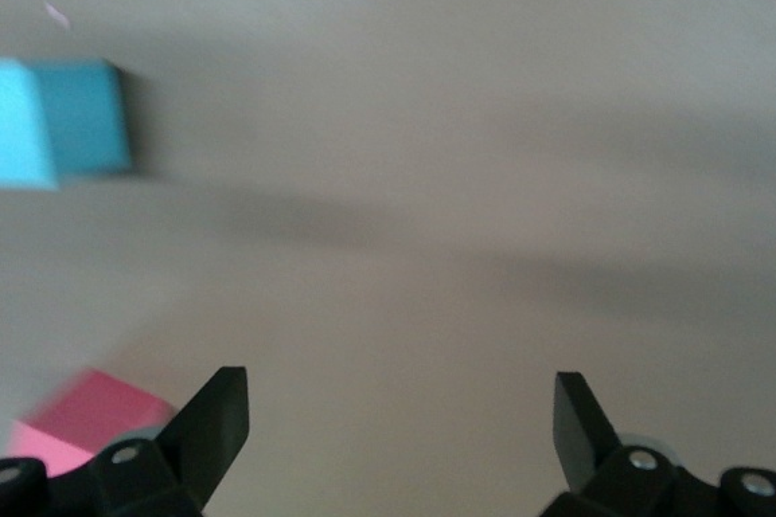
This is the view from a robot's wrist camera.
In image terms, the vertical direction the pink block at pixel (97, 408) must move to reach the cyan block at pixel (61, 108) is up.
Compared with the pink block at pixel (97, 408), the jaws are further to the right in the image.
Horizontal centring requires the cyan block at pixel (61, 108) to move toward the right.
